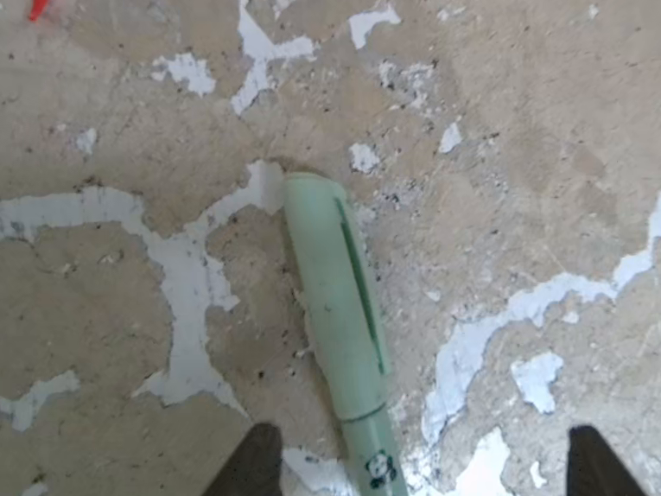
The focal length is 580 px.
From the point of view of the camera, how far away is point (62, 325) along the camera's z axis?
0.508ft

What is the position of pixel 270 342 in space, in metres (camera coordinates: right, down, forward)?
(-0.014, 0.021, 0.160)

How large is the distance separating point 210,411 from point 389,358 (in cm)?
4.6

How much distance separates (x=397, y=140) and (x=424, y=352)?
0.055 metres

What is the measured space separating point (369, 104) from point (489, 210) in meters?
0.045

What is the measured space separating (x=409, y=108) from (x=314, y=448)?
0.088 metres

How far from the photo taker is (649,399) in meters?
0.172

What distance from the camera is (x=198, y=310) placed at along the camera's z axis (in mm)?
158

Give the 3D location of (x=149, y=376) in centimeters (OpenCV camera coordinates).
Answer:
(-4.2, 2.7, 15.7)

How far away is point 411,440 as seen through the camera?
0.164 m

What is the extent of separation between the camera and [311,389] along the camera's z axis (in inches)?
6.34

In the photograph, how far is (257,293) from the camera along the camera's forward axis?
0.523ft

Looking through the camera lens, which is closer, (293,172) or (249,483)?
(249,483)

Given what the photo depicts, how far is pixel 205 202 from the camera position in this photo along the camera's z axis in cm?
15.8

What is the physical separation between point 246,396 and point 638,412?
11.3 centimetres

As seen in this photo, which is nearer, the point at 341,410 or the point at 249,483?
the point at 249,483

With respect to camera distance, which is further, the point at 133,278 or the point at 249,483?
the point at 133,278

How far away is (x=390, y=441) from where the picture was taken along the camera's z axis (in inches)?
6.00

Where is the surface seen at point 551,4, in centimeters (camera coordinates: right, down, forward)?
(7.0, -7.2, 16.7)

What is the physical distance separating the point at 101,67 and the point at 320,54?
5.6 centimetres

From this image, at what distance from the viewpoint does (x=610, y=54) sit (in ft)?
0.557
